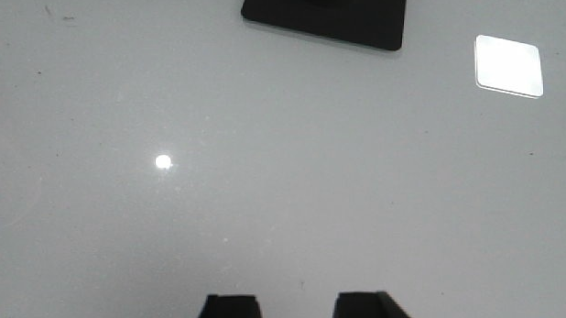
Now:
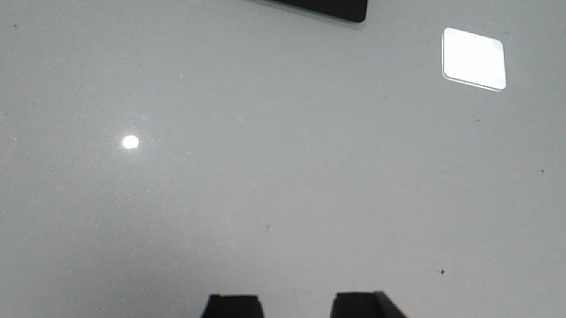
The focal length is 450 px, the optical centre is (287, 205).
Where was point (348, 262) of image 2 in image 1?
hidden
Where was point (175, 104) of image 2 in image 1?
[202, 148]
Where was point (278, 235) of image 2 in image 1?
[314, 291]
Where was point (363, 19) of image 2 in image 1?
[398, 48]
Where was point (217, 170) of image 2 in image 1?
[247, 219]
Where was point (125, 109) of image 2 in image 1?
[151, 156]
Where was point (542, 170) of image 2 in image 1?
out of view
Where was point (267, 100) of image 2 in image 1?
[299, 140]
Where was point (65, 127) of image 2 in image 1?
[90, 178]
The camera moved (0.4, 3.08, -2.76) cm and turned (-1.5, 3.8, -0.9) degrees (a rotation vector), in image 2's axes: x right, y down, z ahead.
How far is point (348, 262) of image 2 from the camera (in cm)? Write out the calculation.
In image 1: hidden, so can't triangulate
Estimated depth ~ 36.5 cm
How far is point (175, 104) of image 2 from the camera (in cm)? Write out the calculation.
In image 1: (202, 148)
Lens distortion: small
With the camera's turn undone = (202, 148) rotated by (1.5, -3.8, 0.9) degrees = (171, 133)
Shift in y = 133 - 104 = 29 px
Pixels from centre = 133 - 205 = -72 px
Depth = (focal length * move down - pixels from centre * move ahead) / shift = (450 * 3.08 - (-72) * (-2.76)) / 29 = (1386 - 198.72) / 29 = 1187.28 / 29 = 40.9 cm
